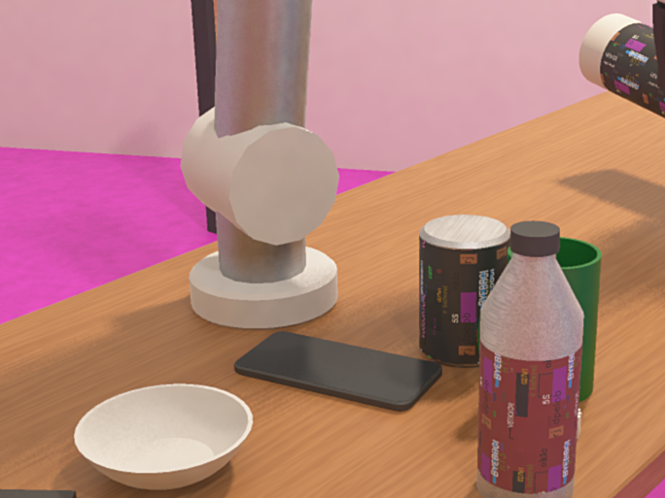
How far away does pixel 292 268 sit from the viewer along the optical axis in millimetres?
1010

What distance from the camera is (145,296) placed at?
1.072 meters

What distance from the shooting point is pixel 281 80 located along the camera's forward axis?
3.106ft

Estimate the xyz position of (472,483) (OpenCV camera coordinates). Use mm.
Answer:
(94, 159, 751)

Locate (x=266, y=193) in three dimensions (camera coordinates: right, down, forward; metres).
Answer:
(-0.056, -0.047, 0.953)

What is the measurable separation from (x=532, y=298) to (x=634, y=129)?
995 mm

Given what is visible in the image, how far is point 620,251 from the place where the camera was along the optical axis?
3.766 feet

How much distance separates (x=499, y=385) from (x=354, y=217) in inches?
23.39

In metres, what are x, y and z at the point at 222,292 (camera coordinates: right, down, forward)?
(-0.098, 0.039, 0.988)

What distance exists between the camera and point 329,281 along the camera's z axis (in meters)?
1.013

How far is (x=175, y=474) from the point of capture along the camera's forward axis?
71.9 centimetres

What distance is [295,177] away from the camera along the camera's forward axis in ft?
3.155

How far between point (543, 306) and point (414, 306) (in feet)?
1.190

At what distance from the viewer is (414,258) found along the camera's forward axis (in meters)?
1.146

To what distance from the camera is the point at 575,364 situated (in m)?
0.692

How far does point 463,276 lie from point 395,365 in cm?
9.2

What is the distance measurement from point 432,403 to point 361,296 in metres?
0.218

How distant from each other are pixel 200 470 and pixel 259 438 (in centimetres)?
9.5
